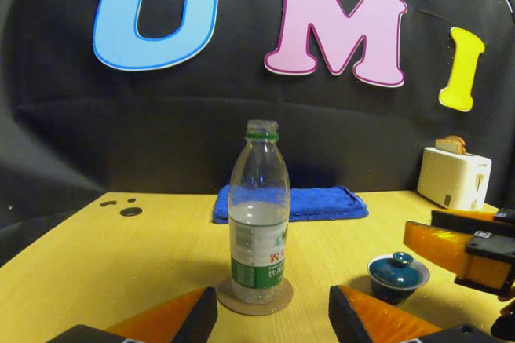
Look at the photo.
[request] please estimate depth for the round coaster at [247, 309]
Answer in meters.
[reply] 0.25m
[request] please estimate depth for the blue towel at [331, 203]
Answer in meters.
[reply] 0.54m
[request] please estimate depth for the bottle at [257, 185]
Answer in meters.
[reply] 0.22m
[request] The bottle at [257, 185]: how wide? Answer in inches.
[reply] 2in
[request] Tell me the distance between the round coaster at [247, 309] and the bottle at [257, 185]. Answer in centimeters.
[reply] 17cm
